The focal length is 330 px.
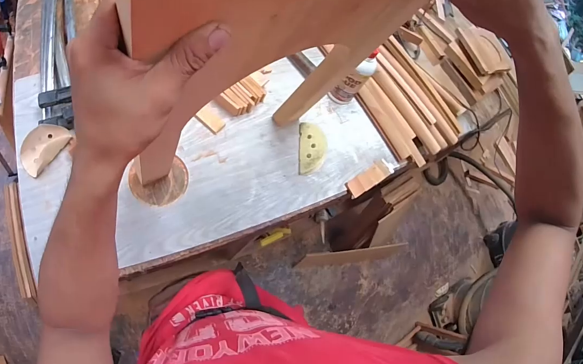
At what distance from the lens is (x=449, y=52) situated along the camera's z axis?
0.944 meters

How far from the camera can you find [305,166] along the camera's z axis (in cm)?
69.5

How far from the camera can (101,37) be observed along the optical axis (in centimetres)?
15.5

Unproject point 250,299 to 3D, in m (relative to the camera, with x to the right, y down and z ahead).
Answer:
(-0.059, 0.188, 0.503)

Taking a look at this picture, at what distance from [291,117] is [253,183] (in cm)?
15.8

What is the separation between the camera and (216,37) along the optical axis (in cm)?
18.5

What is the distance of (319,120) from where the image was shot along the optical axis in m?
0.770

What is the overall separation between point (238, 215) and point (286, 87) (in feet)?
1.096

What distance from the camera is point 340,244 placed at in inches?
59.25

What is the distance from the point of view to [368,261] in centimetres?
162.1

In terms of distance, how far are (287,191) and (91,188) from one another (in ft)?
1.641

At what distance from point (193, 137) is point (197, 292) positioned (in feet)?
1.007

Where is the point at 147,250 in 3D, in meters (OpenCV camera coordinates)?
(-0.250, 0.129, 0.541)

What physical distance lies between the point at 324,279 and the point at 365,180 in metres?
0.921

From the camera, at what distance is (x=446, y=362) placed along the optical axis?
0.688ft

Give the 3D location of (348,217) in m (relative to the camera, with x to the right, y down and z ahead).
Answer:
(0.222, 0.141, 1.275)

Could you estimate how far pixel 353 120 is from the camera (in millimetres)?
804
